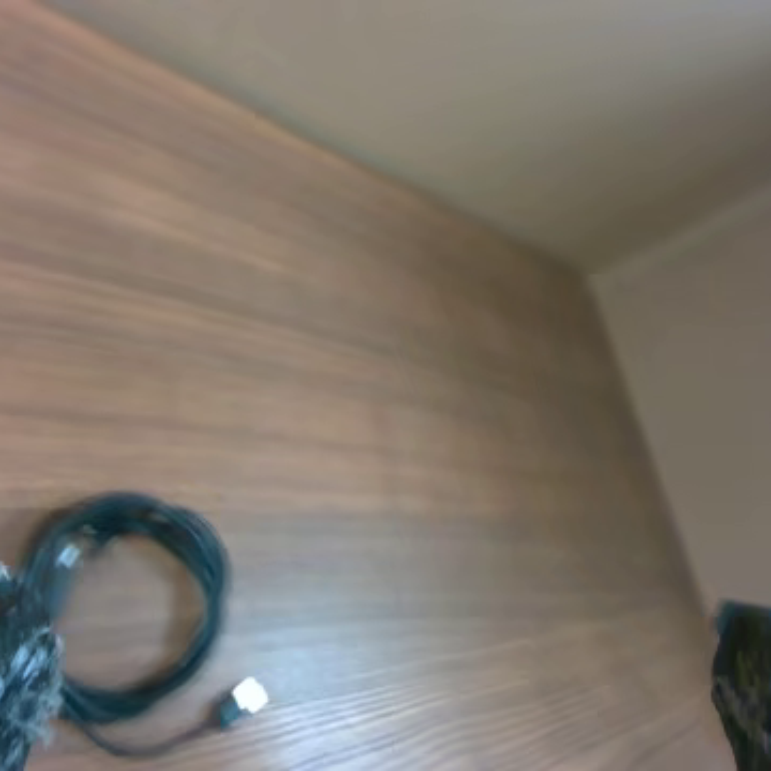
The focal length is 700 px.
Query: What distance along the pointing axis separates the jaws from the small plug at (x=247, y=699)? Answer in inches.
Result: 8.5
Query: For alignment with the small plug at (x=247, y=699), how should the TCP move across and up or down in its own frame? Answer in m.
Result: 0.086 left, then 0.273 down
